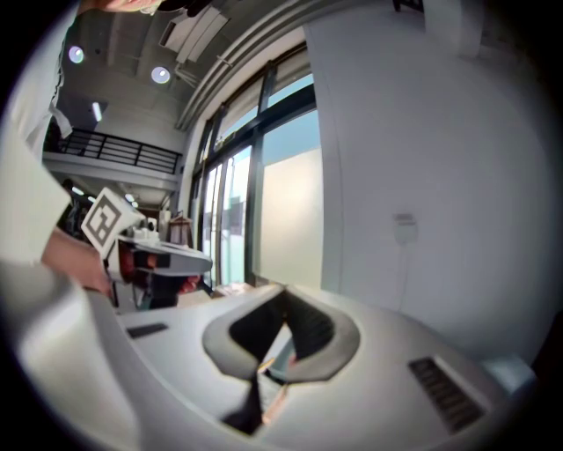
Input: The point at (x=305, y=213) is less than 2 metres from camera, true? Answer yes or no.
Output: yes
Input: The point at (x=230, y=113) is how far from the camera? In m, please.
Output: 2.426 metres
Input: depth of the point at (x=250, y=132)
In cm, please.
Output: 152.2 centimetres
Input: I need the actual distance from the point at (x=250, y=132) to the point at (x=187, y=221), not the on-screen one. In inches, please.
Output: 79.0 inches
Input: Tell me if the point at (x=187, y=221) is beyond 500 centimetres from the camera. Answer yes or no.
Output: no
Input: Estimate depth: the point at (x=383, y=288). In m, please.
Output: 0.462 metres
